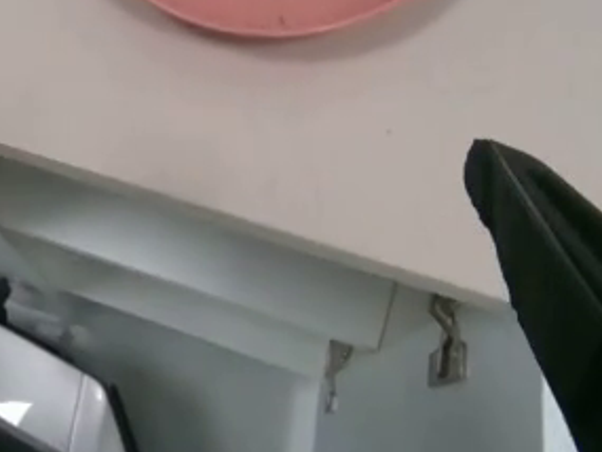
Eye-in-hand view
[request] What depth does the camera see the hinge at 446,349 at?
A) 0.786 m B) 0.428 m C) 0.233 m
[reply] B
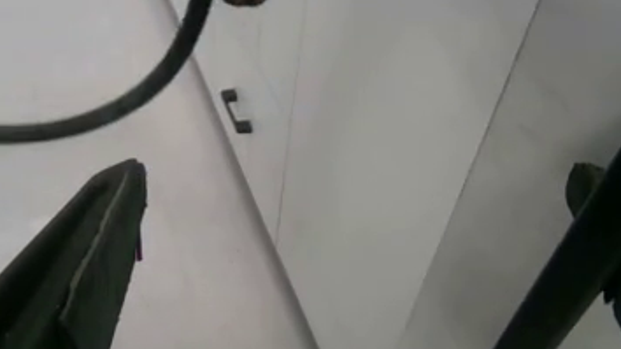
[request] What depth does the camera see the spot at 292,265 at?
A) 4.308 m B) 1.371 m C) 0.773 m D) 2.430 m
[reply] C
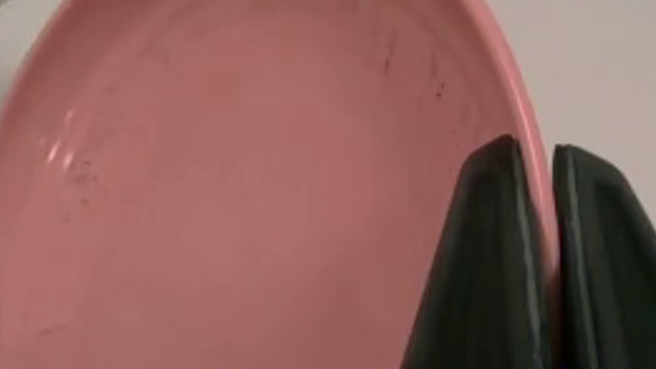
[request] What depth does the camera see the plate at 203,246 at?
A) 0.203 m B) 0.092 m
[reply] A
